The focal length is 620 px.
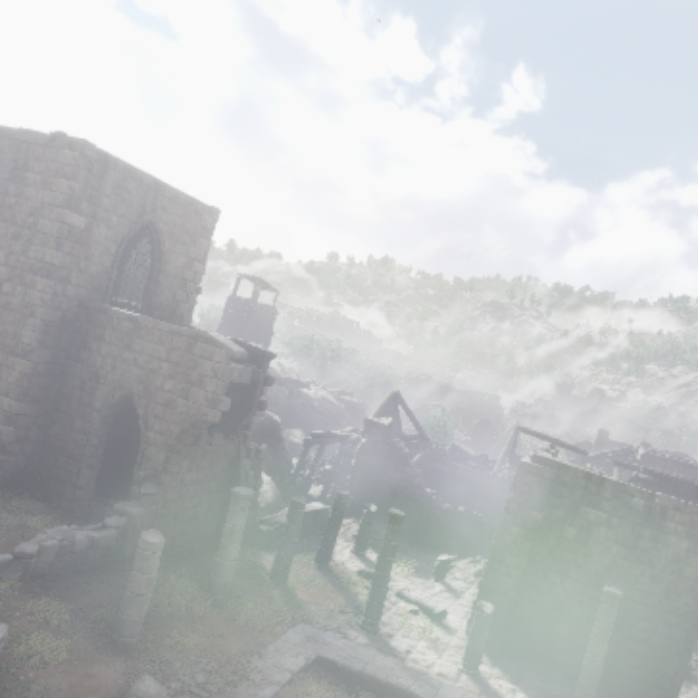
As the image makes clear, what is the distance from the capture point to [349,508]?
103 ft

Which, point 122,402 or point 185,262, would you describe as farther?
point 185,262

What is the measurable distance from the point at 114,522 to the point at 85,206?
951cm

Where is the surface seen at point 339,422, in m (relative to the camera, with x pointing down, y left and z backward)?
(7.04, 0.52, -57.25)

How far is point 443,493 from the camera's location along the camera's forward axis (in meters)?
37.3

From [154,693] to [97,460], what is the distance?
29.2 ft

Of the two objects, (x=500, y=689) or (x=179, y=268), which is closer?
(x=500, y=689)

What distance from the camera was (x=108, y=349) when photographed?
20.2 metres

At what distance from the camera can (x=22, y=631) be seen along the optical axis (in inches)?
532

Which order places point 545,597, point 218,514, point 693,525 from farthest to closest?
point 218,514 > point 545,597 > point 693,525

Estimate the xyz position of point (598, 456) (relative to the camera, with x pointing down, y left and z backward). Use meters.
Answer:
(10.13, -23.28, -53.46)

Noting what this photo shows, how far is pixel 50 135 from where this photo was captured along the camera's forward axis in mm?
20517

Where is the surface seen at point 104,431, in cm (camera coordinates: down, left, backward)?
(267, 722, -2006)

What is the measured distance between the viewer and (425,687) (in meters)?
15.7

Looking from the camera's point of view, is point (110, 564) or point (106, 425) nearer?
point (110, 564)

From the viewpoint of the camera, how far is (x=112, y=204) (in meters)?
21.3

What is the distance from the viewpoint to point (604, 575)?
18.9 meters

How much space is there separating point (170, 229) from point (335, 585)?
46.0ft

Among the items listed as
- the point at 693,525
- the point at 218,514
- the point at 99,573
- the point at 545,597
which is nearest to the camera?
the point at 99,573

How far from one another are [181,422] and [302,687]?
8044 mm

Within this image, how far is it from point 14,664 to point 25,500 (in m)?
7.41

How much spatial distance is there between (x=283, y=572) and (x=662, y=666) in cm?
1286

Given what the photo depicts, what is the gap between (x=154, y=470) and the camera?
1881 cm
